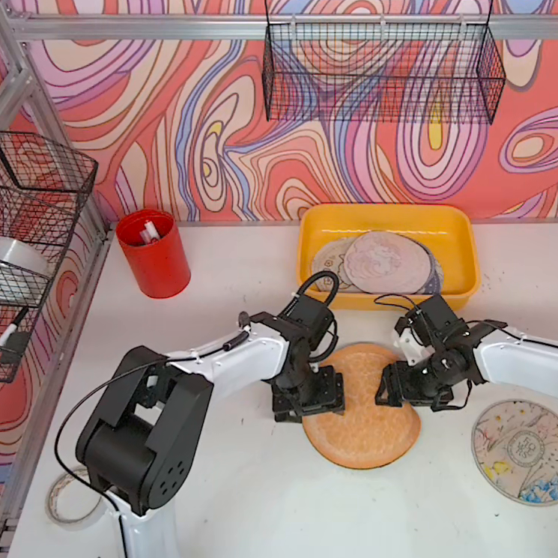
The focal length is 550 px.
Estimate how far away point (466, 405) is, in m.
0.797
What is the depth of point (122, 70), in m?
0.986
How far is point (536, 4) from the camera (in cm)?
91.2
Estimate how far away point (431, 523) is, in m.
0.831
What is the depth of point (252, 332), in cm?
67.1
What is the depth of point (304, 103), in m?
1.041
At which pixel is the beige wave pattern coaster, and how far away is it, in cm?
(524, 451), 89.8 cm
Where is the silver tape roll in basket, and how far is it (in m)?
(0, 270), 0.709 m
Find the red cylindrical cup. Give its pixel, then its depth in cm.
(153, 242), 101.7 cm
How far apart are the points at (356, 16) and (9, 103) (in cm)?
58.2
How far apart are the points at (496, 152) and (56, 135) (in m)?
0.871
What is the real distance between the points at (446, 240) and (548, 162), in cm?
26.7
